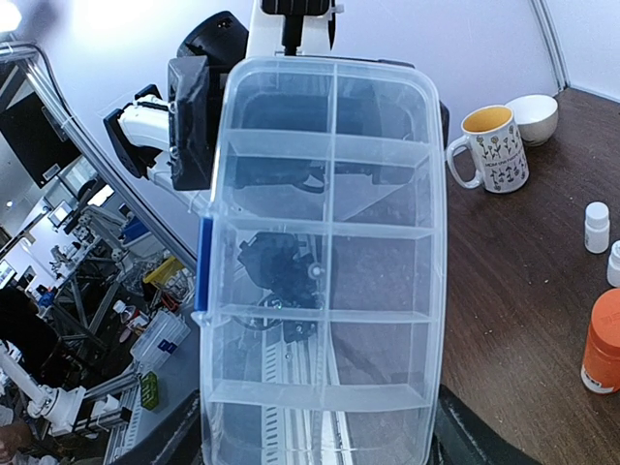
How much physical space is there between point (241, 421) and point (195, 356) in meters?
0.606

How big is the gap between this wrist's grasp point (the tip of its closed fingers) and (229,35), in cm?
24.0

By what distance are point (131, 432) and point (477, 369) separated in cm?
65.3

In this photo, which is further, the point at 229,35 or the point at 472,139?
the point at 472,139

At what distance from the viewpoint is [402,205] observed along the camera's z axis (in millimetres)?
87

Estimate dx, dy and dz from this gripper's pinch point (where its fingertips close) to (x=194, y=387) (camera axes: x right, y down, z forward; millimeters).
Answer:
(-223, 237, 439)

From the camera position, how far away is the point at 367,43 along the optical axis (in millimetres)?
561

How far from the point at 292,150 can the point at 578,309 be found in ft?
1.206

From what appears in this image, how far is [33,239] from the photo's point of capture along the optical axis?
109.79 inches

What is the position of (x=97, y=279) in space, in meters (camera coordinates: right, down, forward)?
(-2.795, 0.637, 3.569)

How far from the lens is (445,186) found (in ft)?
0.286

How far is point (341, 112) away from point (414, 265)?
0.047 metres

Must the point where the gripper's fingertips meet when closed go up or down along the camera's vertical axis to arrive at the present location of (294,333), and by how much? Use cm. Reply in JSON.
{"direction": "up", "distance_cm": 2.8}

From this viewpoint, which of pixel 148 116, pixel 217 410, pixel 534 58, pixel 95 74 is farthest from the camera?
pixel 534 58

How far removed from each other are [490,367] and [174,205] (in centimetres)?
66.6

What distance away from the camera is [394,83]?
9.0 centimetres

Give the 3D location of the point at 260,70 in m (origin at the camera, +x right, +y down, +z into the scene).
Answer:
(-0.015, -0.045, 0.085)

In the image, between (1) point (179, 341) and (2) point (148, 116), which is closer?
(2) point (148, 116)

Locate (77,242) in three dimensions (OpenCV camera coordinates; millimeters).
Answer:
(-2945, 158, 3344)

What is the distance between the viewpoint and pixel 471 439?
0.059 meters

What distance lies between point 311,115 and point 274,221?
3.1 centimetres

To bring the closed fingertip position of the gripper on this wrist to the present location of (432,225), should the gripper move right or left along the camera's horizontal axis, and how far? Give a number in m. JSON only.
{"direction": "right", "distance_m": 0.031}

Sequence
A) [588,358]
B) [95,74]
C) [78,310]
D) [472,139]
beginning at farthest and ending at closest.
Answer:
[78,310]
[95,74]
[472,139]
[588,358]

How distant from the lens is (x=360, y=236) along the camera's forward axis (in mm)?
84

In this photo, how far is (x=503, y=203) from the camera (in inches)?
17.94

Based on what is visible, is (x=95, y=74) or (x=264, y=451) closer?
(x=264, y=451)

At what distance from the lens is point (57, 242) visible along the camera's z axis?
3.098 m
